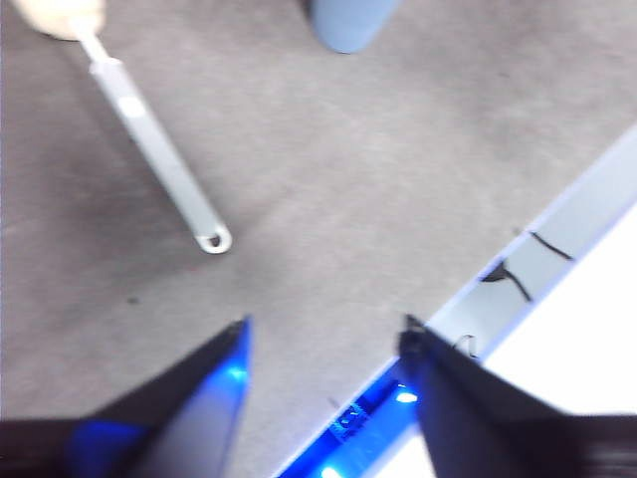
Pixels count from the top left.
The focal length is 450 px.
Quick one: depth of point (580, 326)? Tell me briefly.
Answer:
392mm or so.
Distance from point (103, 291) to point (157, 308)? Answer in a sentence.
Answer:
I'd say 37mm.
distance from point (167, 453) to point (305, 288)? Tell me briefly.
Answer:
Close to 265mm.
distance from point (451, 203) to point (199, 306)? Answer in a sentence.
Answer:
The distance is about 226mm.
Between point (451, 203) and point (157, 308), what's closest to the camera? Tell me briefly.
Answer:
Point (157, 308), I think.
Which is nearer to us in this shot, point (167, 453) or point (199, 306)? Answer in a sentence.
Answer:
The closer one is point (167, 453).
how far away is point (103, 291) from the camera in this shot
Answer in a sentence.
Answer:
Its depth is about 308mm.
